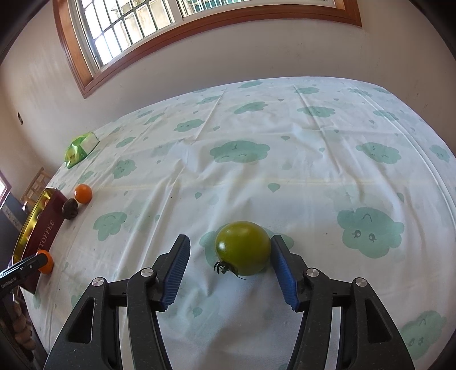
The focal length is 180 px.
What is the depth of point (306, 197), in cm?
14.5
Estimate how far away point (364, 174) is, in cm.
14.2
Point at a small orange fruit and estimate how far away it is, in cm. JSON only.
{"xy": [83, 191], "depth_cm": 22.2}
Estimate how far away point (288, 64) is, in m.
0.526
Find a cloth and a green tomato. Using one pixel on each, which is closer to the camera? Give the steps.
Cloth: at (327, 162), depth ~ 16.6 cm
Green tomato: at (242, 243), depth ~ 10.0 cm
Comparison: 10.0 < 16.6
Closer: green tomato
